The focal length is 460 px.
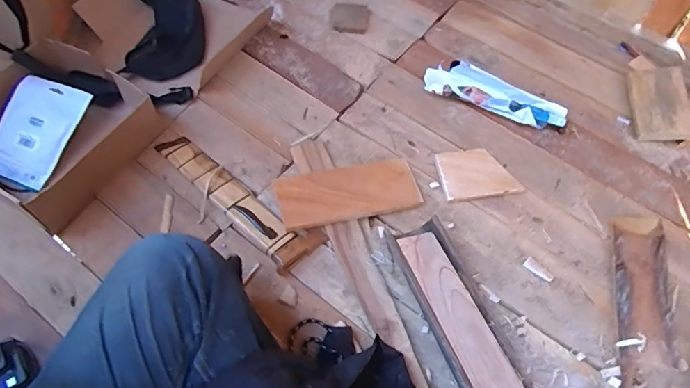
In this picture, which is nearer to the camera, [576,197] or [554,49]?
[576,197]

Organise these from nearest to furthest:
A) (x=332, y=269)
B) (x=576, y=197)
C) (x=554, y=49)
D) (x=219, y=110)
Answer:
1. (x=332, y=269)
2. (x=576, y=197)
3. (x=219, y=110)
4. (x=554, y=49)

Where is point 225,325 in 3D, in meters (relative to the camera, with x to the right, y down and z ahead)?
(-0.127, 0.141, 0.494)

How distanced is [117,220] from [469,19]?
2.741 ft

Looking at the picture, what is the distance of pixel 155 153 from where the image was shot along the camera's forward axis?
848 mm

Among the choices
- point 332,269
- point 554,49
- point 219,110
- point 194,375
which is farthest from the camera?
point 554,49

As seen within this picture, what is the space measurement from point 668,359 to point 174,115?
3.017ft

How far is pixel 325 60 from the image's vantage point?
97.7cm

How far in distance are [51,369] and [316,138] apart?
0.548 metres

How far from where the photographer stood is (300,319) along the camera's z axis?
70.8cm

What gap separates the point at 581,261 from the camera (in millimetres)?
765

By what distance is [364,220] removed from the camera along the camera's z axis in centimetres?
78.2

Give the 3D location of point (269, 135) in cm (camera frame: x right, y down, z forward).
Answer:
(-14.1, -10.9, 86.5)

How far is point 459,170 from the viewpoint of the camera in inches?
32.36

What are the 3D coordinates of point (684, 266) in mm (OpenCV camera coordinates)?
(560, 120, 764)

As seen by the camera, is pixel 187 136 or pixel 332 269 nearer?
pixel 332 269

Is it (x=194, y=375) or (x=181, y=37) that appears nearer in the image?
(x=194, y=375)

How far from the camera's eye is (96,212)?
785 mm

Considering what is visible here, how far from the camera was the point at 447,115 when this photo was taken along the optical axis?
2.951 ft

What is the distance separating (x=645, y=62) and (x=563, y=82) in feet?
0.513

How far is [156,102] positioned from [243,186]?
0.877ft

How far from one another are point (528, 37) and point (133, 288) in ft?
3.056

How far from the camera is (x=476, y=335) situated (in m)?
0.637
